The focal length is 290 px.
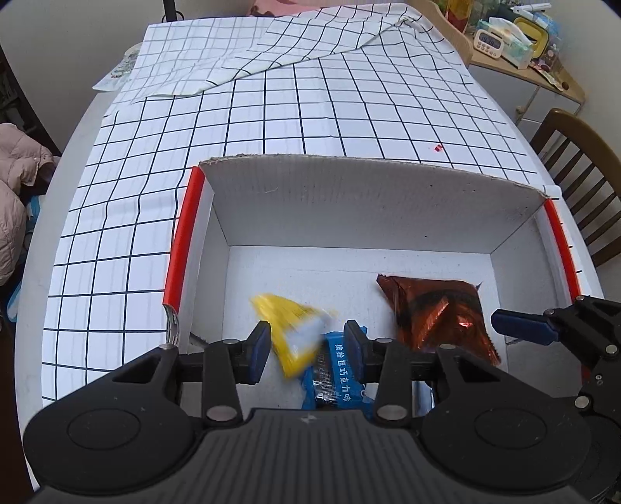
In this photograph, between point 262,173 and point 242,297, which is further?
point 242,297

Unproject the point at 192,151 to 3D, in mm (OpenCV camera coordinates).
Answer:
(-142, -132, 322)

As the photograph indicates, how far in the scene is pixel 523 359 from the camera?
20.3cm

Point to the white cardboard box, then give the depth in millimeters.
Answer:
(369, 201), 210 millimeters

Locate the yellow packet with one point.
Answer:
(294, 329)

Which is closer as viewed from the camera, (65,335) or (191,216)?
(191,216)

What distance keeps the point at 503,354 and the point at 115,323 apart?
37.9cm

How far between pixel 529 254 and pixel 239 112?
385 millimetres

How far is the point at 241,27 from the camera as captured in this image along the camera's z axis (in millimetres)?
463

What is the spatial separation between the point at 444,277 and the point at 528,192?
4.65 inches

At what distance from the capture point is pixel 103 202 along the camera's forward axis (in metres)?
0.285

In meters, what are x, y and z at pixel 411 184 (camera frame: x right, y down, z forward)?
(0.074, -0.052, 0.192)

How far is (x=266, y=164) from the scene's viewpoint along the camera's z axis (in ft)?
0.583

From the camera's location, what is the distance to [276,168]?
0.181m

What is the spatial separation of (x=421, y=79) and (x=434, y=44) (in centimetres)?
17.4

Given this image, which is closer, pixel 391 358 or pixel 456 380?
pixel 456 380

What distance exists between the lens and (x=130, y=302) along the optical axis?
239 millimetres

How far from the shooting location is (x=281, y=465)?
44 millimetres

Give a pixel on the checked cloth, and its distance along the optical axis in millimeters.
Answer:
(310, 108), 364 millimeters

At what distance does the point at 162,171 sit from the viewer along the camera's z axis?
0.307 m
